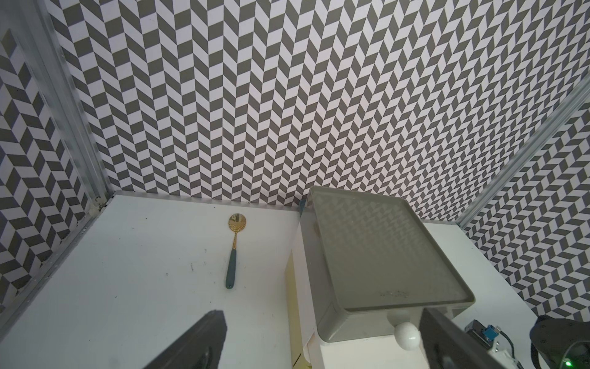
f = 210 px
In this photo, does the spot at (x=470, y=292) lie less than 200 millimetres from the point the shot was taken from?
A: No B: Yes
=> A
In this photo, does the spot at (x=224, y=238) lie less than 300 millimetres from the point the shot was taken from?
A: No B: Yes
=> A
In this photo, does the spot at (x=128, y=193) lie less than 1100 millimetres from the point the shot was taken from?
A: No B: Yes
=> B
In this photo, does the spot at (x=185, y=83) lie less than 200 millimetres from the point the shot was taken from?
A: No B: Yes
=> A
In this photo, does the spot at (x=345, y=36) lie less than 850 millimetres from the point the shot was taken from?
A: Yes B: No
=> A
